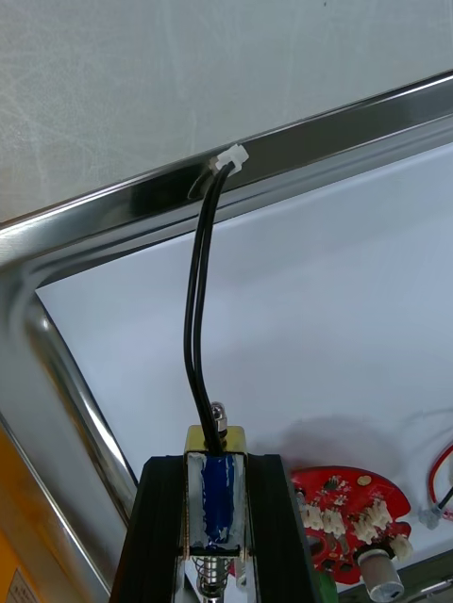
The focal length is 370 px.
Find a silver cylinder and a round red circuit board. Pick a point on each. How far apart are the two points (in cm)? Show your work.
Silver cylinder: pixel (379, 577), depth ≈ 16.5 cm
Round red circuit board: pixel (349, 493), depth ≈ 15.9 cm
Offset in the image plane ≈ 4.4 cm
Depth offset = 16.5 - 15.9 = 0.6 cm
Total distance = √(offset in the image plane² + depth offset²) = √(4.4² + 0.6²) = 4.4 cm
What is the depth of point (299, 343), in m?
0.15
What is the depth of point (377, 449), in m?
0.17
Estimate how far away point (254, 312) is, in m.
0.14
